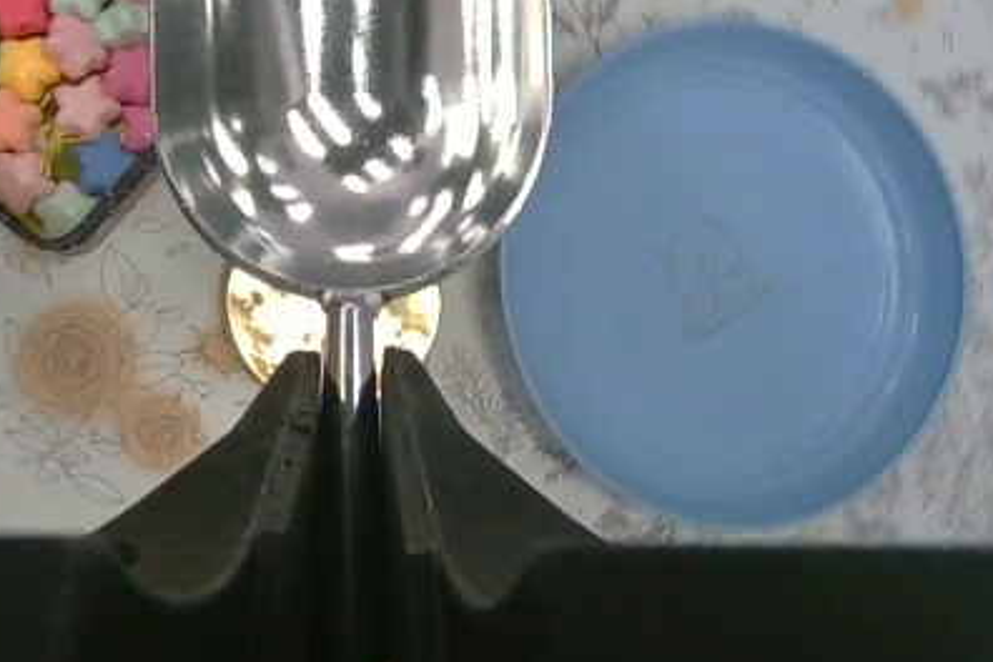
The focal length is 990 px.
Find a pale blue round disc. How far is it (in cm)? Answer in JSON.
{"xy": [738, 259], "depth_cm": 40.5}
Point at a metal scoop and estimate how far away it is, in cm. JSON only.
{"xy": [352, 6], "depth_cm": 13.6}
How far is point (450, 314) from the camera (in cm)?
39.0
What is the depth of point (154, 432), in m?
0.370
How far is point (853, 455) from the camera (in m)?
0.396
